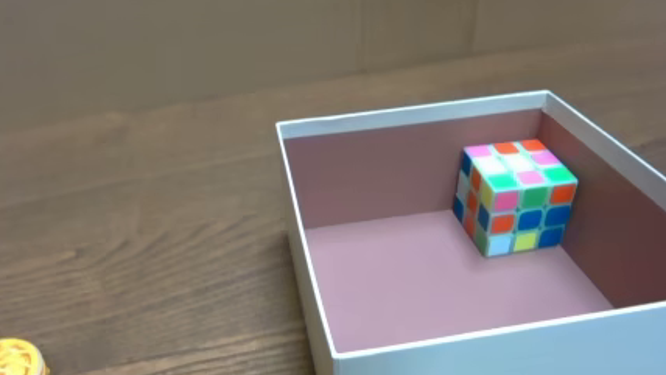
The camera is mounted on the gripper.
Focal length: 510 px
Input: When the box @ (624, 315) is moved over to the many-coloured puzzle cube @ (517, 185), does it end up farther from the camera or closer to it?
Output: farther
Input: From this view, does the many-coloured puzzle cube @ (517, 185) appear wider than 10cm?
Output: no
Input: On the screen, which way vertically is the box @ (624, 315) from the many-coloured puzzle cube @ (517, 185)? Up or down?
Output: down
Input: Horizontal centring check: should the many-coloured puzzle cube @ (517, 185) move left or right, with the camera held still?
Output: left
